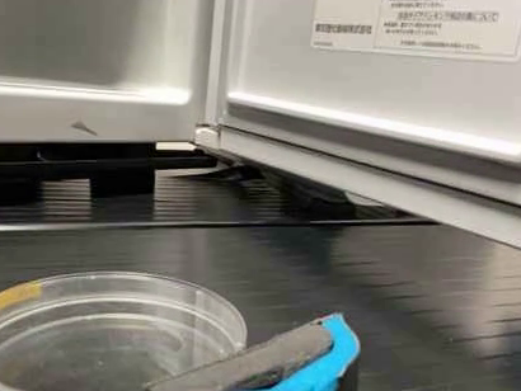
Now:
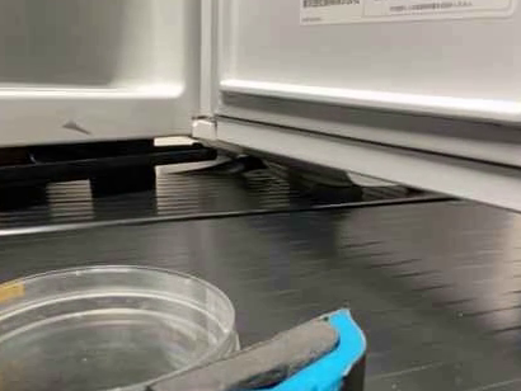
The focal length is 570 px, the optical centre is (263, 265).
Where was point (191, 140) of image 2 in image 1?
[192, 146]
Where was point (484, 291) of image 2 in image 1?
[470, 318]
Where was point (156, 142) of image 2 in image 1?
[158, 147]
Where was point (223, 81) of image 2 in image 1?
[230, 94]
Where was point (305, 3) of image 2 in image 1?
[318, 27]
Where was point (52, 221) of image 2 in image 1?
[54, 219]
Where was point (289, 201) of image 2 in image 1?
[285, 214]
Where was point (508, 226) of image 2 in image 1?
[491, 255]
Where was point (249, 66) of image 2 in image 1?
[257, 81]
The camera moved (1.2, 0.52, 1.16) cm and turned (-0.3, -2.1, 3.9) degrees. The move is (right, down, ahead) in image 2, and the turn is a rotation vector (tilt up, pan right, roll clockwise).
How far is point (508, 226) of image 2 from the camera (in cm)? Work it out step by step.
Same point in image 1: (491, 255)
Lens distortion: small
With the camera's turn undone = (491, 255) rotated by (0.3, 2.1, -3.9) degrees = (514, 235)
Parallax in y = 235 − 226 = 9 px, too small to triangulate
Depth ≈ 39.8 cm
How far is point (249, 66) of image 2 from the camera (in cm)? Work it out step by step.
Same point in image 1: (257, 81)
Lens distortion: small
With the camera's turn undone = (257, 81) rotated by (0.3, 2.1, -3.9) degrees = (265, 78)
Parallax in x = 265 − 249 = 16 px
Pixels from centre = 265 − 263 = 2 px
Depth = (focal length × move right − pixels from centre × move ahead) ÷ parallax = (570 × 1.2 − 2 × 1.16) ÷ 16 = (684 − 2.32) ÷ 16 = 681.68 ÷ 16 = 42.6 cm
